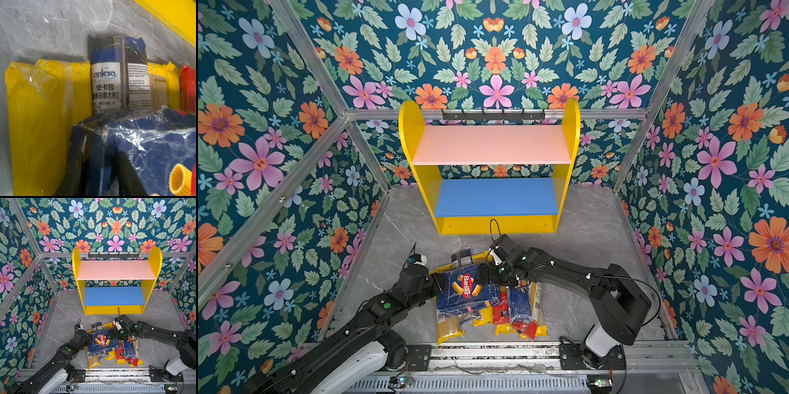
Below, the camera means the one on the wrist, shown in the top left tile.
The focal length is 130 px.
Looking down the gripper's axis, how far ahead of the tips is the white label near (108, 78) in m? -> 0.085 m
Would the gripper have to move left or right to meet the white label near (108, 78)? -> right
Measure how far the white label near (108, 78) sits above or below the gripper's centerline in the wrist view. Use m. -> up by 0.020 m
